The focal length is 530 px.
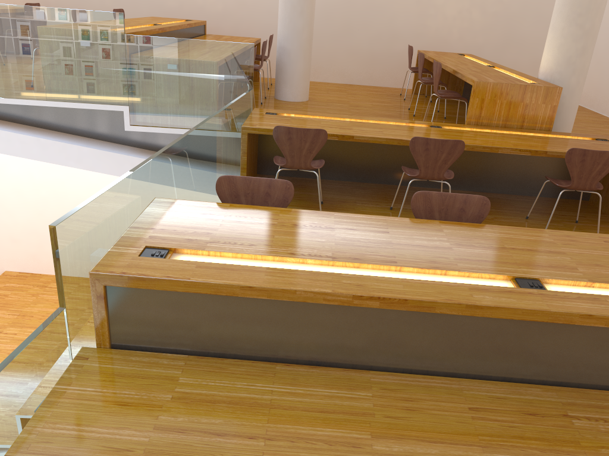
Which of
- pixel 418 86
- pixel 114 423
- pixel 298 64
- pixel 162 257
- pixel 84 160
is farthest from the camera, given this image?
pixel 418 86

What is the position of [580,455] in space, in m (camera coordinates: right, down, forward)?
(0.85, 0.70, 1.62)

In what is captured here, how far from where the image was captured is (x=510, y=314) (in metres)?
1.81

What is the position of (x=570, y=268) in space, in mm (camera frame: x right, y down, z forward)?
(1070, 161, 2121)

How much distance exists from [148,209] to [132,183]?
136 mm

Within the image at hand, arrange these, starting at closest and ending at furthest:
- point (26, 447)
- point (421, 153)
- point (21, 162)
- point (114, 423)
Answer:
point (26, 447), point (114, 423), point (421, 153), point (21, 162)

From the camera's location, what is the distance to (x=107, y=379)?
179cm

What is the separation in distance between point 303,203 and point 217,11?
15.8 feet

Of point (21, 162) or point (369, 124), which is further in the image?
point (21, 162)

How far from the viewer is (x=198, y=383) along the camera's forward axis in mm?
1800

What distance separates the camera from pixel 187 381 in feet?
5.92

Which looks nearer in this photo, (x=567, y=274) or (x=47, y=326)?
(x=47, y=326)

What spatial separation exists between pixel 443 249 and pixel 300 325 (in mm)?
723

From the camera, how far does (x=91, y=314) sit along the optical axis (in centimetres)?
208

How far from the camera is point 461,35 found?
308 inches

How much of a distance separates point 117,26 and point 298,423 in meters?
3.90

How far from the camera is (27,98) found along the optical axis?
4.61m

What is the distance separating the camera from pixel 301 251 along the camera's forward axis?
2086mm

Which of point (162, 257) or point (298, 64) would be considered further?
point (298, 64)

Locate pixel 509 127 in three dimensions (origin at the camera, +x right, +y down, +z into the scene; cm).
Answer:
(183, -90, 470)

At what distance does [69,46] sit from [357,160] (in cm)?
265

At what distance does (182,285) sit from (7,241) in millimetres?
9115

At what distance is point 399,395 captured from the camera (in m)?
1.81
